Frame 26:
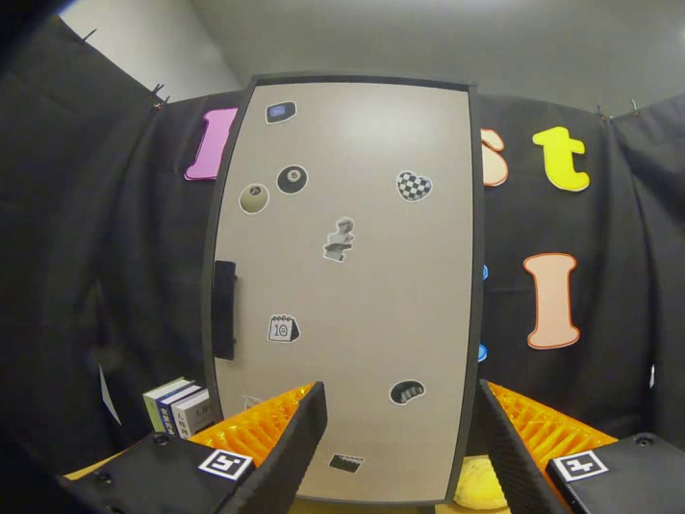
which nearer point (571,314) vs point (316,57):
Point (571,314).
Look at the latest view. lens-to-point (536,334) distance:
644 mm.
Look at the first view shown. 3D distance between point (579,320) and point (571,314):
31 mm.
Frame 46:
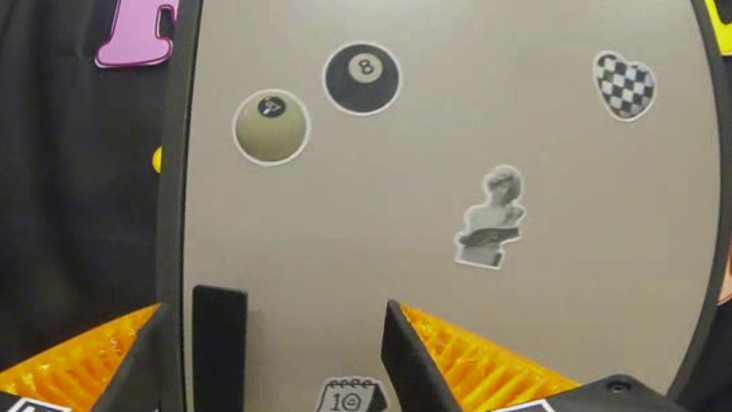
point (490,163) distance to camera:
246 mm.
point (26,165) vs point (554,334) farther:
Point (26,165).
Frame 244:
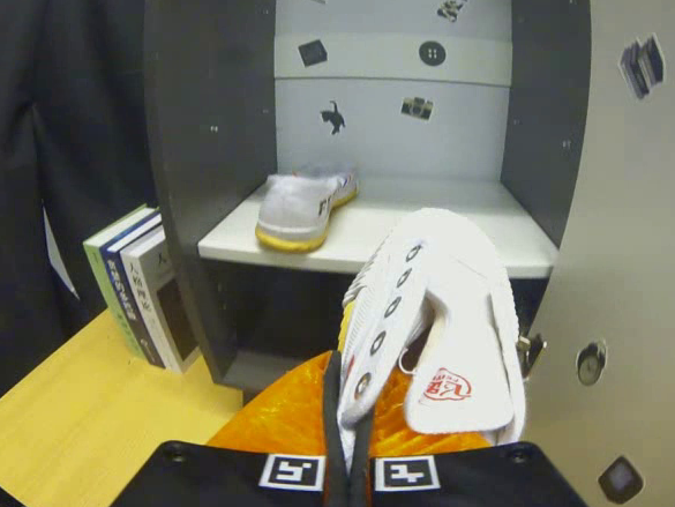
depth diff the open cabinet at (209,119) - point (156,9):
130 mm.
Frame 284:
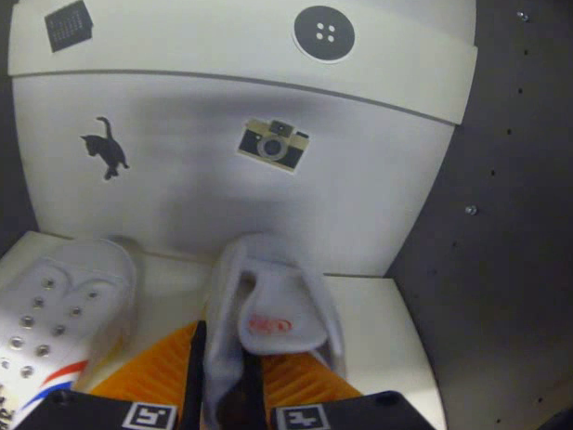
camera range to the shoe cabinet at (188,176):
205 mm.
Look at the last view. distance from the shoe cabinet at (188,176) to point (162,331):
124 mm.
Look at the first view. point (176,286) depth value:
858 mm.
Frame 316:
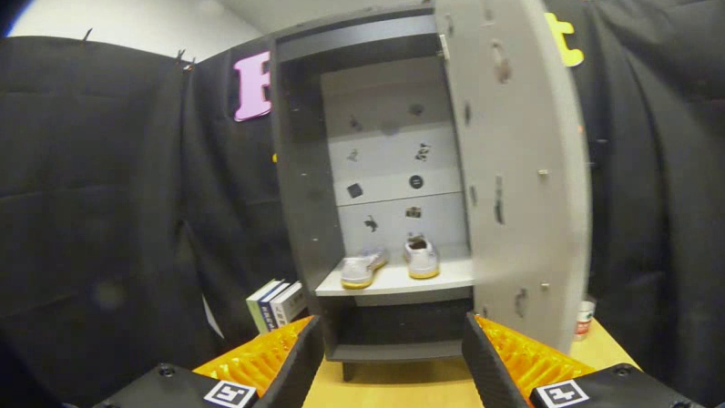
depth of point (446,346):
557 mm.
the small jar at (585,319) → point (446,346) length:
374 mm.
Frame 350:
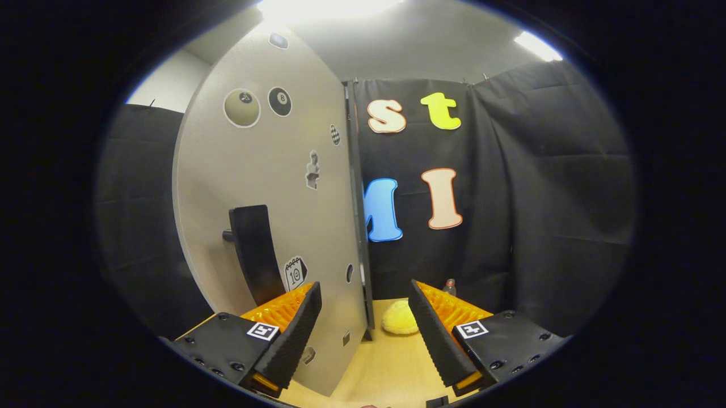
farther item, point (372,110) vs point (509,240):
Point (372,110).
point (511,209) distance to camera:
644 mm.
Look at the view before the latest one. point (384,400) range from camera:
535 mm.
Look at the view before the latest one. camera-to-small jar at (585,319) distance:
540 mm.
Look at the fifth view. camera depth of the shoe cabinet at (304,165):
641 mm.
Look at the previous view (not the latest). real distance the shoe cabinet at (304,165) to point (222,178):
515 mm.
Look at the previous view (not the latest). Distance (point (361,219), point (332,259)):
167 mm.
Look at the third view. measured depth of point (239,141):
409 mm.
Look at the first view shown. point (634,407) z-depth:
476 mm.
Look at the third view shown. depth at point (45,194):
693 mm.
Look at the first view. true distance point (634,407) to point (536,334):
431 mm.
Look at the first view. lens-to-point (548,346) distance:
633 mm.
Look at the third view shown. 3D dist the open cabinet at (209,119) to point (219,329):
247 mm.
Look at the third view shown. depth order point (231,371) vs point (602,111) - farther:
Point (231,371).
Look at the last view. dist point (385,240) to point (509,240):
584 mm.
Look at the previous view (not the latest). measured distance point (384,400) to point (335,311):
274 mm.
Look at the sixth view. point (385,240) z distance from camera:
809 mm.
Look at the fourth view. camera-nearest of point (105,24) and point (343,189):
Point (105,24).
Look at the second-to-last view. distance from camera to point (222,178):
990 mm.
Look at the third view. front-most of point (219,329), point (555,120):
Point (555,120).
